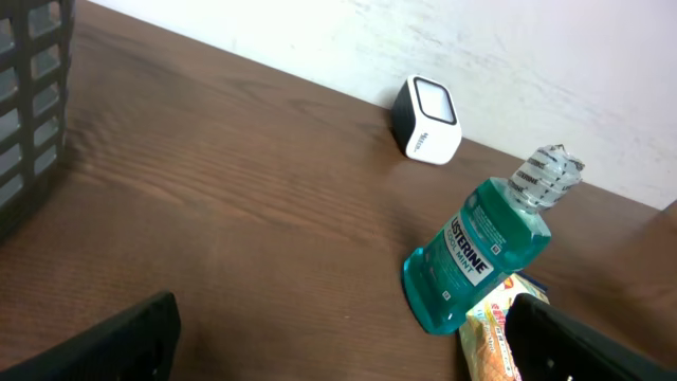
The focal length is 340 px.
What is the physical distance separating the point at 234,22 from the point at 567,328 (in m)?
0.576

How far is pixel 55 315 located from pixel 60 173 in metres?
0.125

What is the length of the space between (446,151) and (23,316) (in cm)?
49.7

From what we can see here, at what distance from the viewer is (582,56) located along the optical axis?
0.601 m

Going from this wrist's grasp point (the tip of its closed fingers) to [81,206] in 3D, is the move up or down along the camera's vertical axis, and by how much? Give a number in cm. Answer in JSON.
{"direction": "up", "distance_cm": 2.2}

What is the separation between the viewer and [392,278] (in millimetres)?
332

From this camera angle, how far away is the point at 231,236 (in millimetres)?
293

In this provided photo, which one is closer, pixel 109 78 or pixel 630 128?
pixel 109 78

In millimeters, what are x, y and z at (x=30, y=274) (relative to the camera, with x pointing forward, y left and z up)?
(211, 194, -51)

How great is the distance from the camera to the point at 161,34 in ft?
1.643

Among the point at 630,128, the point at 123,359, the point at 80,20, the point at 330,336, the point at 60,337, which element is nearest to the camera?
the point at 123,359

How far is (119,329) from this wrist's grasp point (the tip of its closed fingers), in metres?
0.052

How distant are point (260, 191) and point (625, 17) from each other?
660mm

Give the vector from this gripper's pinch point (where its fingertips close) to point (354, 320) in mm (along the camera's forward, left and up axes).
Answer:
(186, -12, -71)

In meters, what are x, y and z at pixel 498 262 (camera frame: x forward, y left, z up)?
(0.241, -0.111, -0.050)

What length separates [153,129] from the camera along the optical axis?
0.351 m

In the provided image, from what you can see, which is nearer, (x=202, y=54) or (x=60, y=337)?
(x=60, y=337)

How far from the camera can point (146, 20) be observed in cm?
51.1

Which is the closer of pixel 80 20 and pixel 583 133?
pixel 80 20

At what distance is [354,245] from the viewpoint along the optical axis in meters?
0.344

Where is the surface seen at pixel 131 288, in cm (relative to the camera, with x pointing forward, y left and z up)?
(22.9, 14.1, -6.5)

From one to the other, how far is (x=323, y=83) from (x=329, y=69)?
0.027 m

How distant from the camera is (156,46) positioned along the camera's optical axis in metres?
0.473

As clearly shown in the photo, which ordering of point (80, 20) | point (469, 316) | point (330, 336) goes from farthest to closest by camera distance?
point (80, 20), point (469, 316), point (330, 336)

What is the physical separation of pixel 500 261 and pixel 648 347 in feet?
1.138

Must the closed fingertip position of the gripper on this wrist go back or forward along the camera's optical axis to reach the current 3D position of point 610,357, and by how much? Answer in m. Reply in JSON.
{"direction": "back", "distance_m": 0.034}

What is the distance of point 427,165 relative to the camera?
0.536 meters
